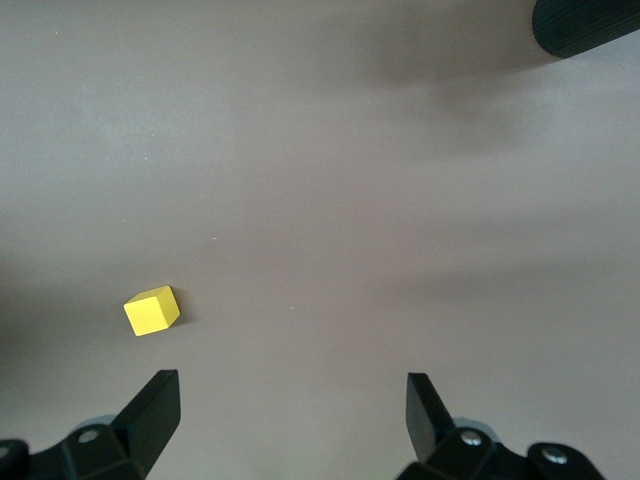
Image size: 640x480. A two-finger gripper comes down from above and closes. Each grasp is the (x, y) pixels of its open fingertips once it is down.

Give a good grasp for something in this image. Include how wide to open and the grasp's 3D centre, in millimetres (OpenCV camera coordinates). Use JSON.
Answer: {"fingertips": [[152, 282], [163, 331]], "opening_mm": 74, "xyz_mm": [-234, 93, 549]}

